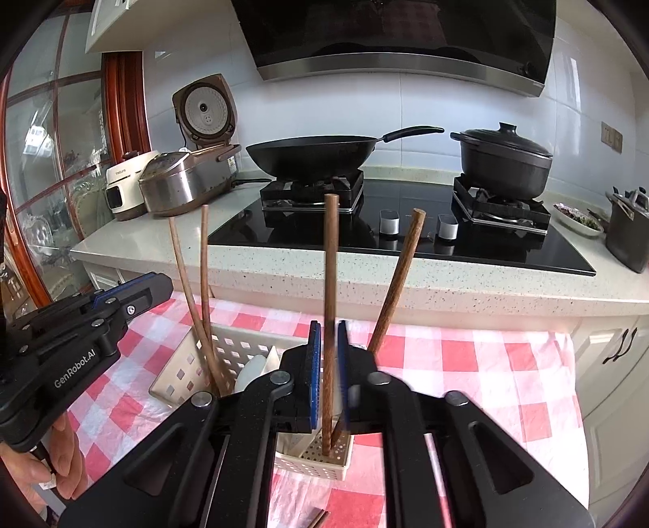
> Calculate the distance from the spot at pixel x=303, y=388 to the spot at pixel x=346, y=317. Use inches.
approx. 12.5 in
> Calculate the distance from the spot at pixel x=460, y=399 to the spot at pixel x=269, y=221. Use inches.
approx. 19.5 in
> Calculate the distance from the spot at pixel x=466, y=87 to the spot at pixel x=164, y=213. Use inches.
approx. 40.8 in
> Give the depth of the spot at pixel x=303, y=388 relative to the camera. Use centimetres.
approx. 7.7 cm
